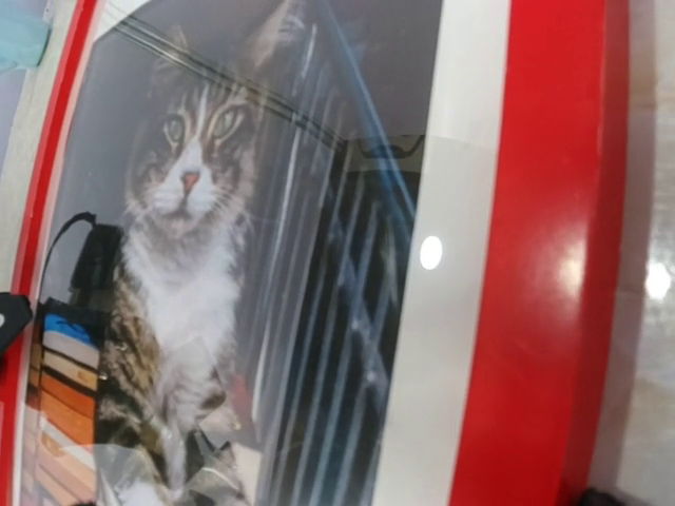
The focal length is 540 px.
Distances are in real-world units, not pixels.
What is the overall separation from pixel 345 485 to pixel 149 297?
0.110m

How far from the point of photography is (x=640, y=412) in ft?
0.296

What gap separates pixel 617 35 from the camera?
0.097 meters

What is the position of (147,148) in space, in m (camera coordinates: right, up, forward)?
(-0.079, 0.045, 0.220)

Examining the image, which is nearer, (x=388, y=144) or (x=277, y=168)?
(x=388, y=144)

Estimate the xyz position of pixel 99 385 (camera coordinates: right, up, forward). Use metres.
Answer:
(-0.100, -0.056, 0.216)

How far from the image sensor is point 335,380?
0.131m

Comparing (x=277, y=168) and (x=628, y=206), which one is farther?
(x=277, y=168)

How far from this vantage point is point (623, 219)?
98 mm

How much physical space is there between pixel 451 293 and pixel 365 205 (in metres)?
0.034

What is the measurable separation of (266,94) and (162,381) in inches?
4.11

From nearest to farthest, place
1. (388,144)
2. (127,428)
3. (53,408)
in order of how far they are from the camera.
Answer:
(388,144) < (127,428) < (53,408)

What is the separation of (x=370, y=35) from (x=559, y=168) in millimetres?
72

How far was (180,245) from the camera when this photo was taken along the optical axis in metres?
0.188

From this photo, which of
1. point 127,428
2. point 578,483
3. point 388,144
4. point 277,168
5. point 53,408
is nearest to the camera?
point 578,483

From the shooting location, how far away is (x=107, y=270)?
0.748 feet

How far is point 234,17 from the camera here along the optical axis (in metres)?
0.192

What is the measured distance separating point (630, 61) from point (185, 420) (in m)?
0.162

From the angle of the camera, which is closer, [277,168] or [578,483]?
[578,483]

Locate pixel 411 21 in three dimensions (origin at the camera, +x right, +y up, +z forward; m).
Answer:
(0.021, 0.061, 0.134)

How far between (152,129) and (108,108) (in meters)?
0.062

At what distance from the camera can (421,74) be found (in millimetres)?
129

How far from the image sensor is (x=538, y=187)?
0.099m
